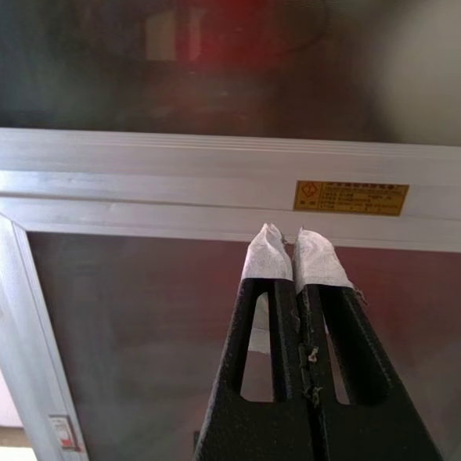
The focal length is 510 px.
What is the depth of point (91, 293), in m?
0.471
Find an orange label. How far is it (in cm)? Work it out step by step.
Pixel: (351, 196)
Edges: (294, 196), (405, 200)
Size in the image = √((405 - 294)² + (200 - 196)²) = 111 px
True size ≈ 8.7 cm
Depth = focal length · true size / size in the image = 510 · 8.7 / 111 = 40.0 cm
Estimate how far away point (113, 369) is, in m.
0.546
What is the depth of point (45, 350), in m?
0.534
